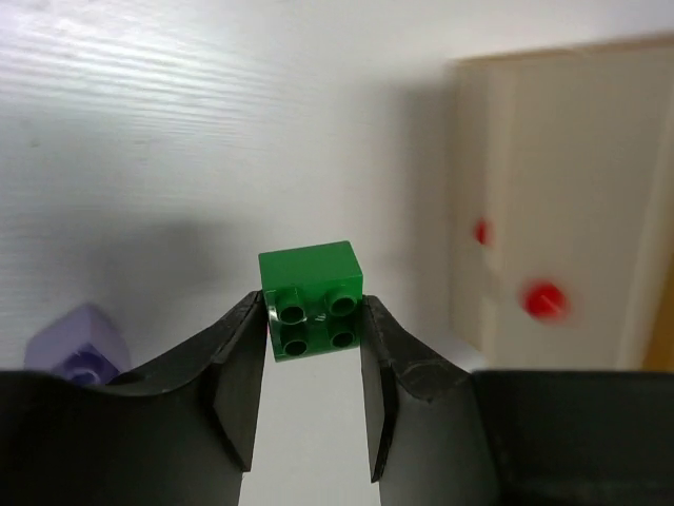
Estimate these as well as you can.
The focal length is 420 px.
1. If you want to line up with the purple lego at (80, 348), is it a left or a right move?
left
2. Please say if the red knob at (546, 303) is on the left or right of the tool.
right
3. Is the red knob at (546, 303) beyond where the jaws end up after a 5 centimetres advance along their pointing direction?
no
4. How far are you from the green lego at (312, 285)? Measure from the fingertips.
2.6 centimetres
